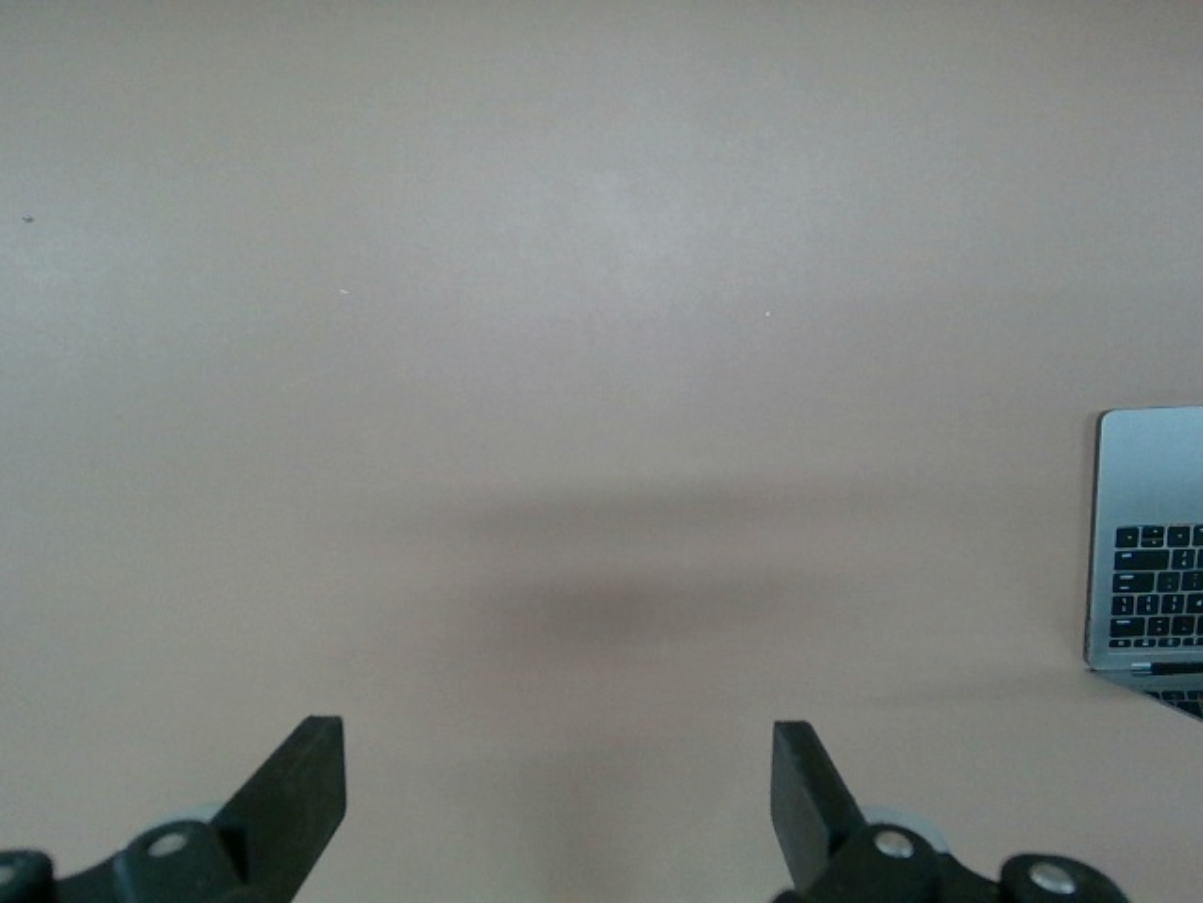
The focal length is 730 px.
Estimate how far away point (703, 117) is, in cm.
53.7
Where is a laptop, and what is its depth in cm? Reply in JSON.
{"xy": [1147, 535], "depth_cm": 56.4}
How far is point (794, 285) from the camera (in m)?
0.55
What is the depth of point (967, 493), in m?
0.57
